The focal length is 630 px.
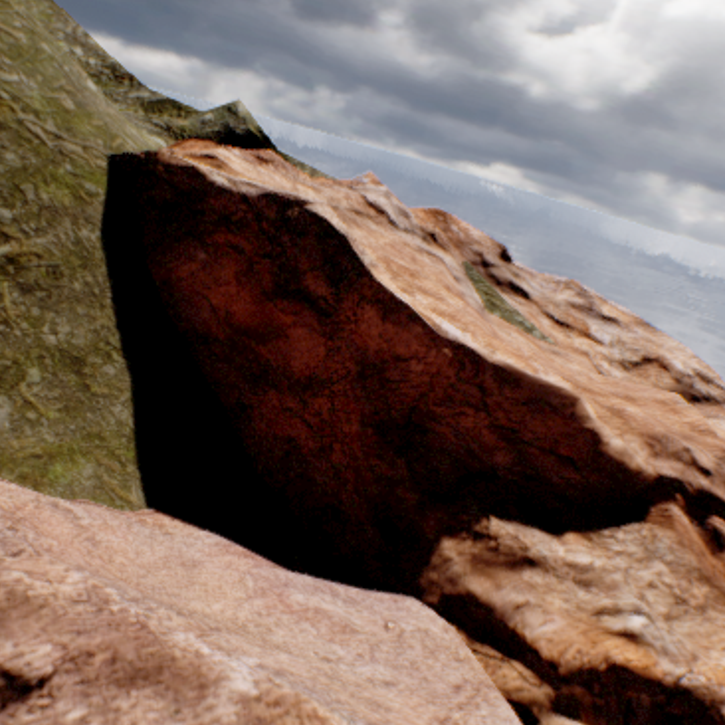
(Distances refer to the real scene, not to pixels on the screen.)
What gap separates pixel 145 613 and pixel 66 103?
74.4 feet

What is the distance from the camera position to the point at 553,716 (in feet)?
60.5

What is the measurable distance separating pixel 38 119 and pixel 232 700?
76.5 ft

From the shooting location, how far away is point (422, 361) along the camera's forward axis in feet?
75.2

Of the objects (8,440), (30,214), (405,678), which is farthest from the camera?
(30,214)

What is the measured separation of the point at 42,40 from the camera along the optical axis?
27291mm

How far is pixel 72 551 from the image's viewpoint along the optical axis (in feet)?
47.7

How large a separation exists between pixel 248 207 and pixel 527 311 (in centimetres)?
2022

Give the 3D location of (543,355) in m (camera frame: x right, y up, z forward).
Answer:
(8.91, 0.27, 34.14)

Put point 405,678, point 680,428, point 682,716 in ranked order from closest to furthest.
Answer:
point 405,678
point 682,716
point 680,428

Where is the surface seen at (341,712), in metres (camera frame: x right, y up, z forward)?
(-0.45, -6.58, 11.73)

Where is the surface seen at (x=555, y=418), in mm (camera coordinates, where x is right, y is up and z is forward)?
(6878, -2137, 24641)

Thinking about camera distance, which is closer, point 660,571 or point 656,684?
point 656,684

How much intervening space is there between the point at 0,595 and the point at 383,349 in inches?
576

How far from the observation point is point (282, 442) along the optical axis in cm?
2294

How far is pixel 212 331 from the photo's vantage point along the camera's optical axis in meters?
24.3

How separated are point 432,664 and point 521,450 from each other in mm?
9710

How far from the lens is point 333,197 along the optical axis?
32.6 metres

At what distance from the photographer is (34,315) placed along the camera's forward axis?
2020 cm

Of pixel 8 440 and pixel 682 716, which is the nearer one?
pixel 8 440

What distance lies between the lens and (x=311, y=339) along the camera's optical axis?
23396mm

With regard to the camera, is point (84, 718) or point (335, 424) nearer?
point (84, 718)

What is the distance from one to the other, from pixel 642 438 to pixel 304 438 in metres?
13.9
